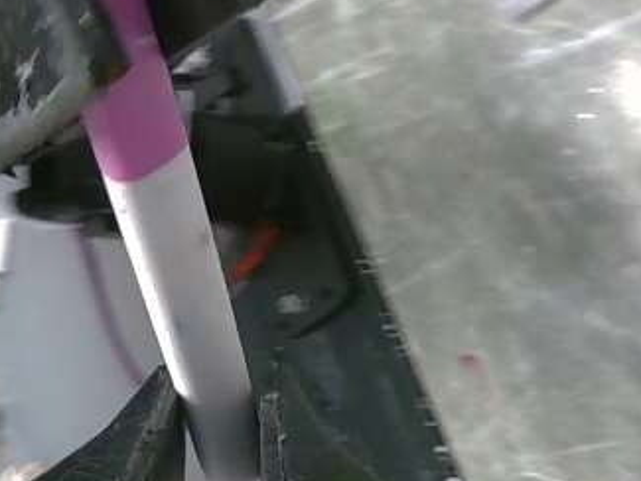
Which is nearer to us in this shot, the point at (430, 367) or the lilac-pink cap near (139, 127)?
the lilac-pink cap near (139, 127)
how far away is the point at (551, 466) from the camera in this shot
(in mm)
around 333 mm
depth from camera for the point at (395, 257)
(in mm)
around 397 mm
What's the range from the camera to the point at (397, 198), in mm?
around 397 mm
Say whether the point at (409, 26) is located less than 250 mm from the camera that shot this. Reply YES or NO.
NO
Say the depth of the point at (231, 133). (in mm)
around 420 mm
how far apart the lilac-pink cap near (139, 127) and the point at (430, 367)
(in mm)
around 305 mm
Give the 3D distance separating the point at (397, 198) and the point at (409, 26). (in mm)
around 85 mm
